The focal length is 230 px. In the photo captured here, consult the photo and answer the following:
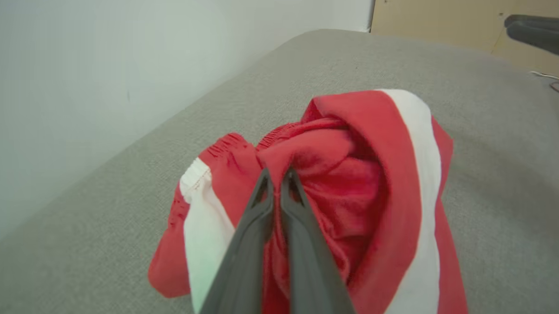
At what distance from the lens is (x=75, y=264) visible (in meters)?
0.17

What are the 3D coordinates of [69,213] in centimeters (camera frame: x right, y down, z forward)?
(-21.7, 5.8, 21.6)

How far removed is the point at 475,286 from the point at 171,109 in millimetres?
514

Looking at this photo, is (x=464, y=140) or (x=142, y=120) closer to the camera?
(x=464, y=140)

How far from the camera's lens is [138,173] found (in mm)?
249

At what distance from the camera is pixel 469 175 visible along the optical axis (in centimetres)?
21.3

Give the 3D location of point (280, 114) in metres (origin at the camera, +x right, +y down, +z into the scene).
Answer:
(0.000, -0.058, 0.305)

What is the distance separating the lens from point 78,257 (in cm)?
17.2

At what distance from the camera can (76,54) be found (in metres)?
0.31

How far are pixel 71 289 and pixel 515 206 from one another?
0.36m

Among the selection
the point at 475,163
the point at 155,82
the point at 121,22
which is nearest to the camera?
the point at 475,163

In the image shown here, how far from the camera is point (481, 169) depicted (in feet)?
0.71

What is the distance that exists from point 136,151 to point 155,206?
0.13 meters

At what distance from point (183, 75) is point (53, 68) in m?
0.21

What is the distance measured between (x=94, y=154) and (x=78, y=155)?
0.078 feet

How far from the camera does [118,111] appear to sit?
383mm

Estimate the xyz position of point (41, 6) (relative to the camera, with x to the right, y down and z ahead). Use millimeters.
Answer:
(-315, -200, 259)

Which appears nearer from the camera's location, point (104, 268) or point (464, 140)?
point (104, 268)

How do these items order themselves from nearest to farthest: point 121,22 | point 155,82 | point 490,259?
point 490,259
point 121,22
point 155,82

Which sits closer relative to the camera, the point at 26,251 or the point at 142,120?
the point at 26,251

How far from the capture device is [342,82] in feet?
1.18

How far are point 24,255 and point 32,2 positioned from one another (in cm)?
31.1

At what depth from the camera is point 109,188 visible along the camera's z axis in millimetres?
238
